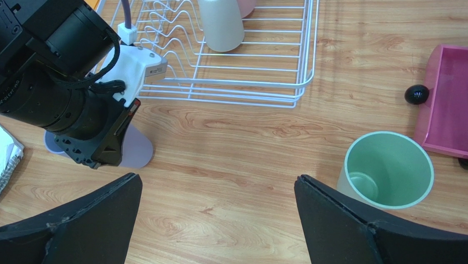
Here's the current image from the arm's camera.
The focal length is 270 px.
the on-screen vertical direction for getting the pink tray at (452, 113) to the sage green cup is down
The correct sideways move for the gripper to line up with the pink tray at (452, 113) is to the right.
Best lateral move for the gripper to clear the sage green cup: left.
